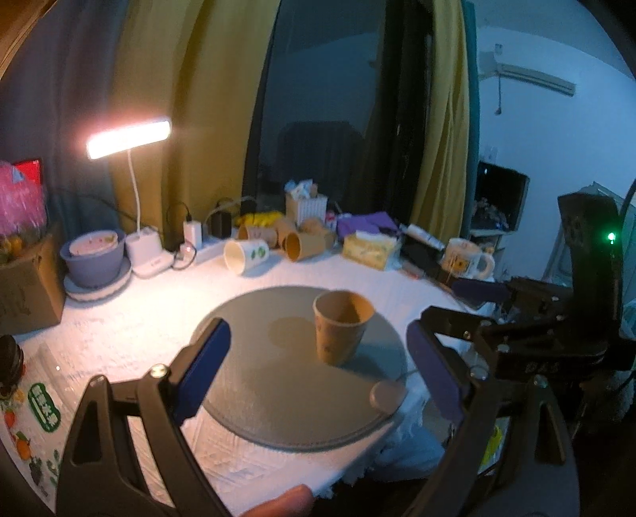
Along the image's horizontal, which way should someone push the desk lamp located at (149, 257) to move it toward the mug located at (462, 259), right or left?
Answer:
right
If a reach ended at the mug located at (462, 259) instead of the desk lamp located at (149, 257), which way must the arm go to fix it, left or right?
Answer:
left
